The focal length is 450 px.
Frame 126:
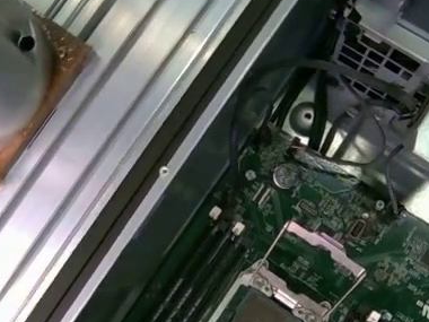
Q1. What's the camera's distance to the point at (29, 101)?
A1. 38.2 centimetres

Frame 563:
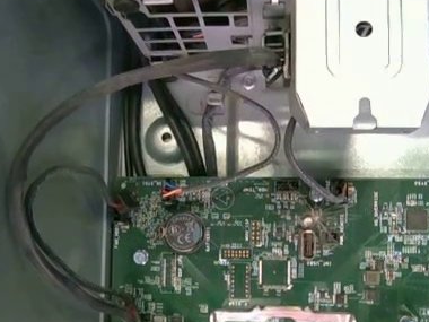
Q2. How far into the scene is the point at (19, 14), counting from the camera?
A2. 15.8 centimetres

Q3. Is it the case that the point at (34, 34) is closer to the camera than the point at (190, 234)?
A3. yes

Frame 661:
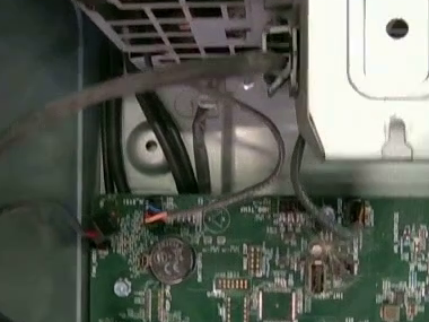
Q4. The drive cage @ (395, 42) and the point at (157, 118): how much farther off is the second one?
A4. 10.1 centimetres

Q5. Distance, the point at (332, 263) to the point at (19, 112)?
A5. 14.1 centimetres

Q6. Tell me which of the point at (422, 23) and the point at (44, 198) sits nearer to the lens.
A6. the point at (422, 23)

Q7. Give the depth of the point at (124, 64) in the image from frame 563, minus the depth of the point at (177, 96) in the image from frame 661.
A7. 4.1 centimetres

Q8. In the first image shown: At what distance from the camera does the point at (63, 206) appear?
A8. 38.9 centimetres

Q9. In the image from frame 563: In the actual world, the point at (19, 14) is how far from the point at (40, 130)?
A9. 3.9 centimetres

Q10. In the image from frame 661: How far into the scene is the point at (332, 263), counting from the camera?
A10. 19.7 centimetres

